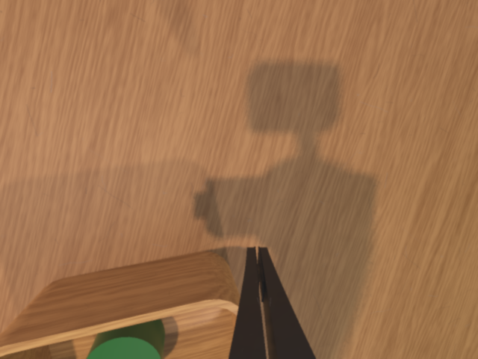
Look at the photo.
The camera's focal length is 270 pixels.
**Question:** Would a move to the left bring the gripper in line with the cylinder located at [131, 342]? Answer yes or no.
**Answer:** yes

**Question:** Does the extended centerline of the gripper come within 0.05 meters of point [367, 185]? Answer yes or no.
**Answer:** no

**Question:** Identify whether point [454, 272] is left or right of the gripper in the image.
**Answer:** right

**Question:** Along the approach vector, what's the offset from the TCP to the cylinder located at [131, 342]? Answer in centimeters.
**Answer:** 3.6 centimeters

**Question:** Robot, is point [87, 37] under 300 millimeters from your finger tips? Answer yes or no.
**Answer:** yes

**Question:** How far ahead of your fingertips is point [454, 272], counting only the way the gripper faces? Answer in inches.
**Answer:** 5.2 inches

